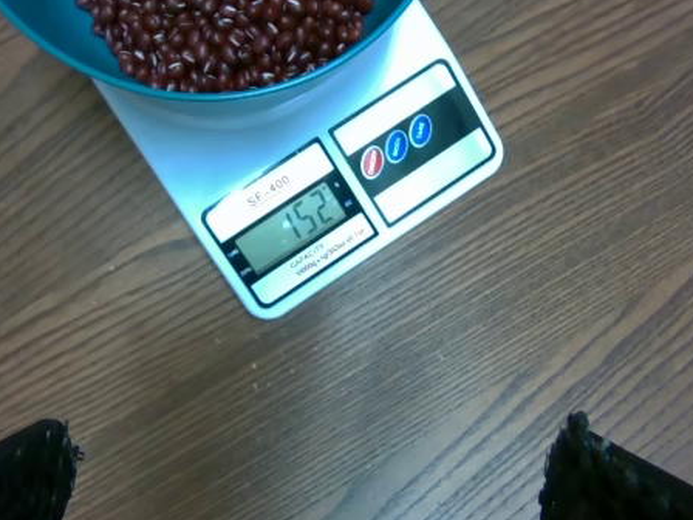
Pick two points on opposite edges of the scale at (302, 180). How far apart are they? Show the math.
Real span ≈ 15.2 cm
Opposite edges: (179, 205), (440, 34)
Apparent span = √((440 - 179)² + (205 - 34)²) = 312 px
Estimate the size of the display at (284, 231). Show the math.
Real span ≈ 5.2 cm
Opposite edges: (247, 257), (335, 198)
Apparent span = √((335 - 247)² + (257 - 198)²) = 106 px
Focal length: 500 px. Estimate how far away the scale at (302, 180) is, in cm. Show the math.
Distance from the camera = focal length · real span / apparent span = 500 · 15.2 / 312 = 24.4 cm
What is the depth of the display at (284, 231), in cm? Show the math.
Distance from the camera = focal length · real span / apparent span = 500 · 5.2 / 106 = 24.5 cm
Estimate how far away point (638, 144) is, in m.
0.28
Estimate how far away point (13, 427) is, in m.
0.25
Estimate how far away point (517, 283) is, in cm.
27.1
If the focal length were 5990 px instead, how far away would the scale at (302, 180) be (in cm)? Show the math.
Distance from the camera = focal length · real span / apparent span = 5990 · 15.2 / 312 = 291.8 cm
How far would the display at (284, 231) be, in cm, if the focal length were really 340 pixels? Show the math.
Distance from the camera = focal length · real span / apparent span = 340 · 5.2 / 106 = 16.7 cm
